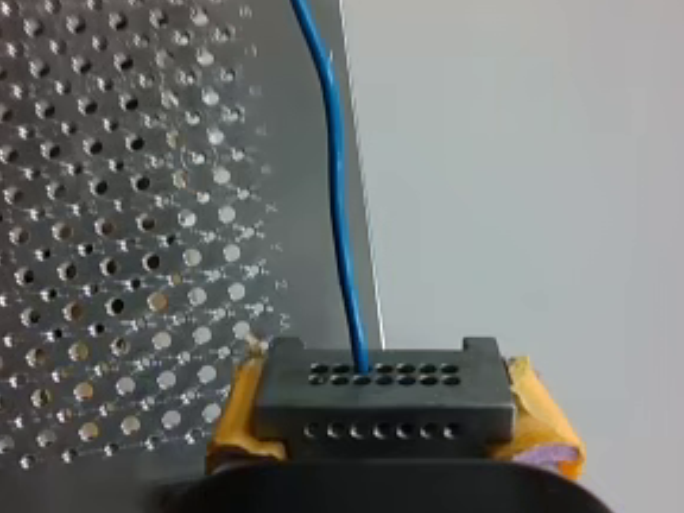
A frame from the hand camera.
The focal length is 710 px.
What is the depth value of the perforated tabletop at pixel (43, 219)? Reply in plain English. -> That's 36.2 cm.
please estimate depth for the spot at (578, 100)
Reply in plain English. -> Somewhere near 40.5 cm.
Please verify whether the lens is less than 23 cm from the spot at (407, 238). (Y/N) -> N
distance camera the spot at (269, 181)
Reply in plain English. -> 37.4 cm or so.
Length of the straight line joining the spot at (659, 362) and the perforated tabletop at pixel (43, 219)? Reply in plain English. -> About 34.9 cm.
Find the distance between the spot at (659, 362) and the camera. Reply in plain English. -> Depth: 41.7 cm.
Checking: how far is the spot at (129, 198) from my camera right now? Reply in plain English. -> Depth: 36.6 cm.
